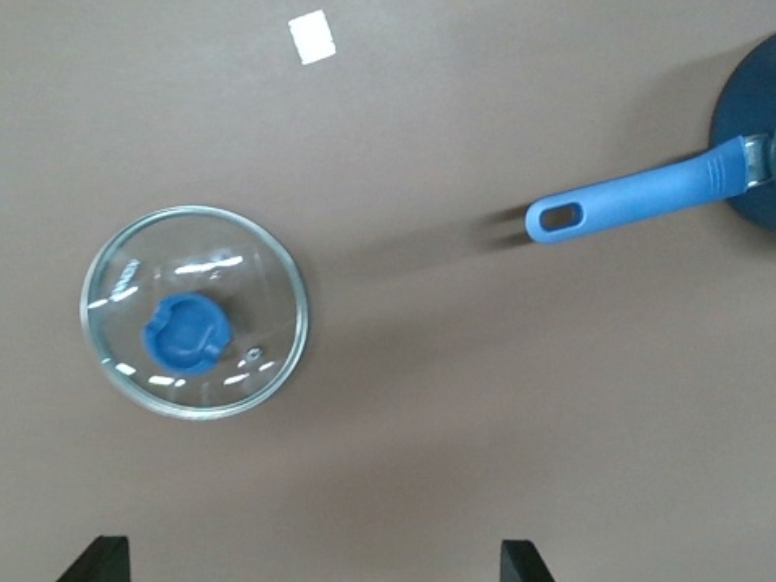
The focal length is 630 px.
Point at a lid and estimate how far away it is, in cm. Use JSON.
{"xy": [193, 305], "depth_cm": 44.3}
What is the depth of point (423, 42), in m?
0.45
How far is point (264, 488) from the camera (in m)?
0.54
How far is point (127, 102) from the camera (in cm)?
44.5
